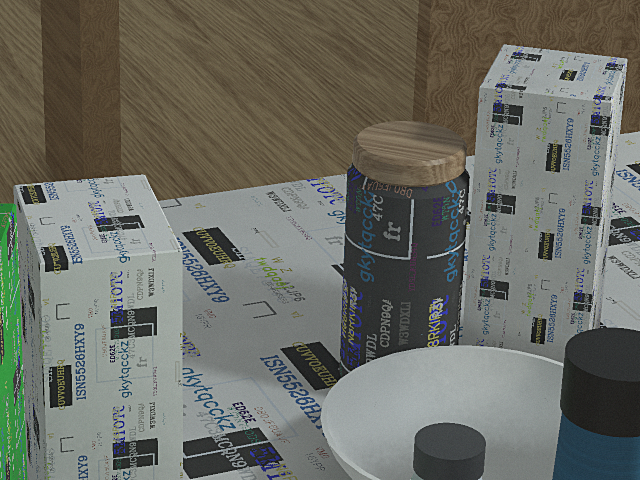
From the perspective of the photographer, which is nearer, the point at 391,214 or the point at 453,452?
the point at 453,452

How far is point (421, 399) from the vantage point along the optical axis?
1.054 metres

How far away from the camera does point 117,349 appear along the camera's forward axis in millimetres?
890

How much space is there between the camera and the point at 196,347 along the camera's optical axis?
1139 mm

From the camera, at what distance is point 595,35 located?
9.847 ft

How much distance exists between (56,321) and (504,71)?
0.302 meters

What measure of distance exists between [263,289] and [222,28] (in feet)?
9.097

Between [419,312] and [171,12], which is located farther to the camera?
[171,12]

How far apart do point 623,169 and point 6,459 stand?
2.438ft

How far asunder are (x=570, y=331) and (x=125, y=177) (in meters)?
0.272

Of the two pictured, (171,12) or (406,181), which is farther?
(171,12)

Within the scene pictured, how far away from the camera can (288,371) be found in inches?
43.95

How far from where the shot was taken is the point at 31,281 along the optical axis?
2.950 feet

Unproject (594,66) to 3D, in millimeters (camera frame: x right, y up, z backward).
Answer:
(150, 95, -1049)

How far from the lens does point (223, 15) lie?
401.4 cm

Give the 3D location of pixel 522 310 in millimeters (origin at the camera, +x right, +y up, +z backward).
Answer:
(112, -39, -1064)

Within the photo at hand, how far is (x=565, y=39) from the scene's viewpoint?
298.2 cm
